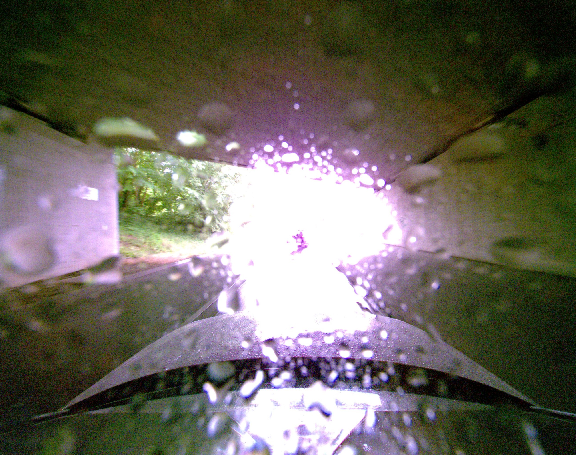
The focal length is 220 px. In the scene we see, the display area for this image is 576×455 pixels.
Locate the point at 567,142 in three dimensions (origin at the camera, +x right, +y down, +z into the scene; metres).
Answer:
(6.40, -1.90, 5.00)

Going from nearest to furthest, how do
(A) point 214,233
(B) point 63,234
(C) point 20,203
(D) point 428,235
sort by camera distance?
(C) point 20,203 < (B) point 63,234 < (D) point 428,235 < (A) point 214,233

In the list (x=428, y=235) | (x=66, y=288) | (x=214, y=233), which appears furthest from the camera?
(x=214, y=233)

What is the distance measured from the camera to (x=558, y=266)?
5.27 meters

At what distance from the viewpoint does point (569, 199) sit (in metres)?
5.04

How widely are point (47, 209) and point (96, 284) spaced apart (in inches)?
129

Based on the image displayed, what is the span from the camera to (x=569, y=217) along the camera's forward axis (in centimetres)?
504

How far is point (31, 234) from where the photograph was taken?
6166 millimetres

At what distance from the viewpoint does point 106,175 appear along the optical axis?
8612mm

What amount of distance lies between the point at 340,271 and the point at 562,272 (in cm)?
529

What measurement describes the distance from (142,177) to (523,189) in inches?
689

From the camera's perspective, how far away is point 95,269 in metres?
7.77

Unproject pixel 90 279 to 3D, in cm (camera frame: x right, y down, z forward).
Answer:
(-573, 149, 612)

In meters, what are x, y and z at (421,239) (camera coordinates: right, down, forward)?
(6.58, 0.64, 10.94)

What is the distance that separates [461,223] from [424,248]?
2.77 metres

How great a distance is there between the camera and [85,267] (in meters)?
7.73

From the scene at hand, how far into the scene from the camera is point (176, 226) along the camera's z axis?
17.5m

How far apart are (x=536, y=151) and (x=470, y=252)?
3.67 m

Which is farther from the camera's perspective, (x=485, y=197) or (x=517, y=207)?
(x=485, y=197)

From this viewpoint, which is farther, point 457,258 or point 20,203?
point 457,258

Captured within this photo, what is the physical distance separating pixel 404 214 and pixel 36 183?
15.4 meters

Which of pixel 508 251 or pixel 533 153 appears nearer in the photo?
pixel 533 153

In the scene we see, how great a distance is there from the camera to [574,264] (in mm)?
4969
